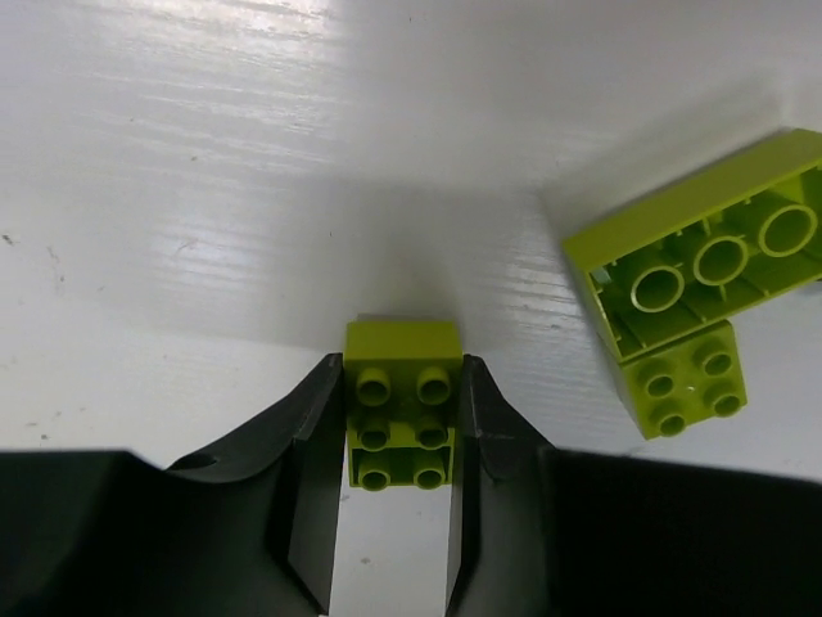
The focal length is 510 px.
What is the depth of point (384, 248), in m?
0.14
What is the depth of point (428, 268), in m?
0.14
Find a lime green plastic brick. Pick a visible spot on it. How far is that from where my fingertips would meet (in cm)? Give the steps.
Where the fingertips would meet: pixel (390, 369), depth ≈ 14.9 cm
Lime green plastic brick: pixel (726, 238), depth ≈ 12.0 cm
Forward = object depth - fingertip depth = 12.0 - 14.9 = -2.9 cm
Right of the fingertips ≈ 8.1 cm
Down from the fingertips ≈ -3.5 cm
Straight-line distance = √(forward² + right² + down²) = √((-2.9)² + 8.1² + (-3.5)²) = 9.3 cm
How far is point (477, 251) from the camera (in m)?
0.14
